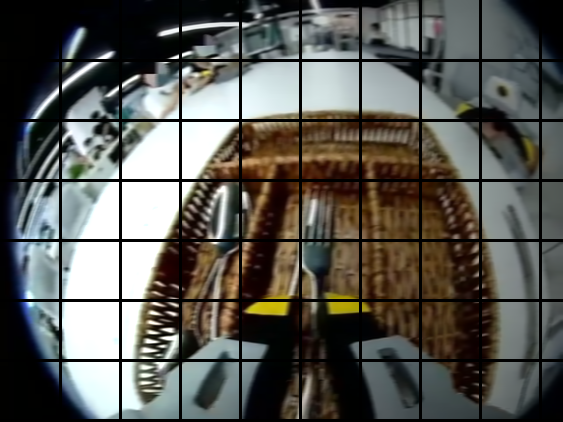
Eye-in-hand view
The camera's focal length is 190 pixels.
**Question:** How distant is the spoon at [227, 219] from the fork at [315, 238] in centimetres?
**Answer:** 7.6 centimetres

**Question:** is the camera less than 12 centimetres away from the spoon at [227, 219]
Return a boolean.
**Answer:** False

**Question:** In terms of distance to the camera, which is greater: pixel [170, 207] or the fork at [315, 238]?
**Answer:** That's pixel [170, 207].

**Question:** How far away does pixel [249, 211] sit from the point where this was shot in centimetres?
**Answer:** Depth: 16.3 centimetres.

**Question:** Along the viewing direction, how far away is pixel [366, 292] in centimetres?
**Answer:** 12.5 centimetres or so.

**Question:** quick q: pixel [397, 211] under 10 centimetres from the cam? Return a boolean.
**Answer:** False

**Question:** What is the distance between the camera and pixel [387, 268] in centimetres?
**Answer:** Estimated at 13.2 centimetres.

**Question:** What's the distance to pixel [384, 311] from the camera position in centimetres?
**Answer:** It's about 11.4 centimetres away.

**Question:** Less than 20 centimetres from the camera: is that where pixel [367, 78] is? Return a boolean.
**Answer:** False

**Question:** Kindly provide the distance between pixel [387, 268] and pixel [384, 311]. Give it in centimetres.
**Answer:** I'd say 3.5 centimetres.

